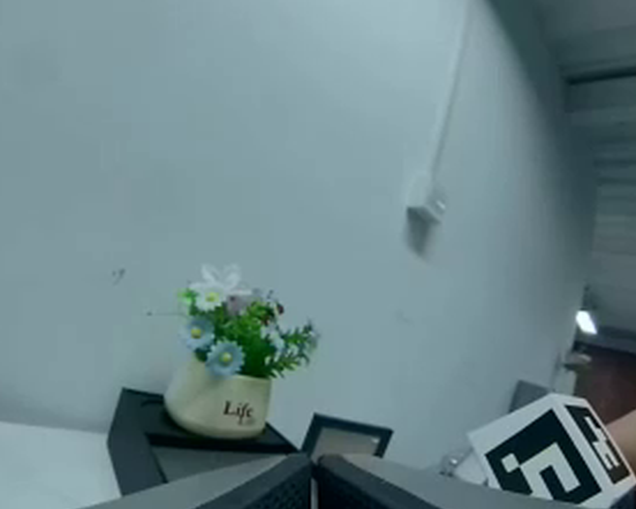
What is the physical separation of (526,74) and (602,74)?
0.706 m

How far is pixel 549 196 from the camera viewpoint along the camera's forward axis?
1.372 meters

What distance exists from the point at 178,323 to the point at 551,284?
5.435 ft

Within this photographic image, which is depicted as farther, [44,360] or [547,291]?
[547,291]

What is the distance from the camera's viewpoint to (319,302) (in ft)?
2.036

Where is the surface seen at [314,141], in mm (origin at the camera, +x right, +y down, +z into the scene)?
(-5, -196, 594)

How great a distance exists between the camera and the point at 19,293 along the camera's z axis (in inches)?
13.22

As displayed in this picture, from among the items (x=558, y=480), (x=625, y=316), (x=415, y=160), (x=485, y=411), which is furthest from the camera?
(x=625, y=316)

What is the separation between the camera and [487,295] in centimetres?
103.5

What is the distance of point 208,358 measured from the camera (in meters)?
0.319

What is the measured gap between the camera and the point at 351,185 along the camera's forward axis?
2.135ft

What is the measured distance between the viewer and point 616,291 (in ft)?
10.747

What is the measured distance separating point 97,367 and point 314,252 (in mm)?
382

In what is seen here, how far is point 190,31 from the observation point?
17.59 inches

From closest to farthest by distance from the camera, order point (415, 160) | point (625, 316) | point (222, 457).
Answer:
point (222, 457) → point (415, 160) → point (625, 316)

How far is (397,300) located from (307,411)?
307 mm

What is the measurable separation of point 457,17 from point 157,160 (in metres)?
0.923

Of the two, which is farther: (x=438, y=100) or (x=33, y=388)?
(x=438, y=100)

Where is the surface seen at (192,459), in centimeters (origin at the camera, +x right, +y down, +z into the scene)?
(-12.8, 20.8, 30.8)

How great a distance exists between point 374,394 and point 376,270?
0.279 meters

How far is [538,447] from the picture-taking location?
0.164 metres

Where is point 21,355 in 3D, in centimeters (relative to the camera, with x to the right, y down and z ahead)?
(-36.0, 11.7, 33.5)

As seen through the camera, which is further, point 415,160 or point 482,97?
point 482,97
